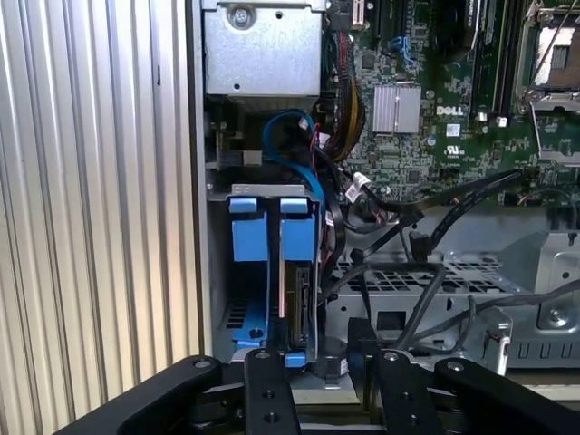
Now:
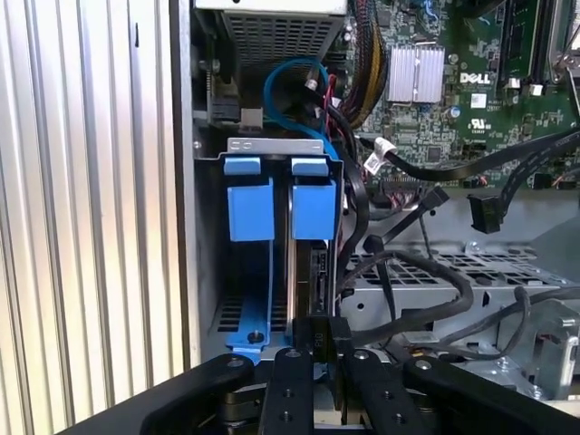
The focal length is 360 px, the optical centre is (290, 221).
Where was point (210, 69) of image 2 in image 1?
[219, 129]
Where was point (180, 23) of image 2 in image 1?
[196, 106]
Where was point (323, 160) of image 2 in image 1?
[305, 201]
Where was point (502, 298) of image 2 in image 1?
[463, 303]
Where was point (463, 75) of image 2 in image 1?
[439, 108]
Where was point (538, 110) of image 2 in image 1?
[507, 137]
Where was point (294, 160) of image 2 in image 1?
[282, 201]
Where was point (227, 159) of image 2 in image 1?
[231, 200]
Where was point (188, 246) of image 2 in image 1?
[202, 266]
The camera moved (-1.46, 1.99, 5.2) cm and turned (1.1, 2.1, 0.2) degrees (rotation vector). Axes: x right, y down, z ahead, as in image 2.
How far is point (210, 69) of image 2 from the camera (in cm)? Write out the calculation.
Match in image 1: (219, 129)
Lens distortion: small
Corrected for the turn = (219, 129) rotated by (-1.1, -2.1, -0.2) degrees = (205, 136)
Shift in y = 136 − 69 = 67 px
Pixels from centre = 136 − 221 = -85 px
Depth = (focal length × move down − pixels from centre × move ahead) ÷ shift = (360 × 1.99 − (-85) × 5.2) ÷ 67 = (716.4 − (-442)) ÷ 67 = 1158.4 ÷ 67 = 17.3 cm
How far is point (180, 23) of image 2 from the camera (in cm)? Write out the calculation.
Match in image 1: (196, 106)
Lens distortion: small
Corrected for the turn = (196, 106) rotated by (-1.1, -2.1, -0.2) degrees = (182, 113)
Shift in y = 113 − 23 = 90 px
Pixels from centre = 113 − 221 = -108 px
Depth = (focal length × move down − pixels from centre × move ahead) ÷ shift = (360 × 1.99 − (-108) × 5.2) ÷ 90 = (716.4 − (-561.6)) ÷ 90 = 1278 ÷ 90 = 14.2 cm
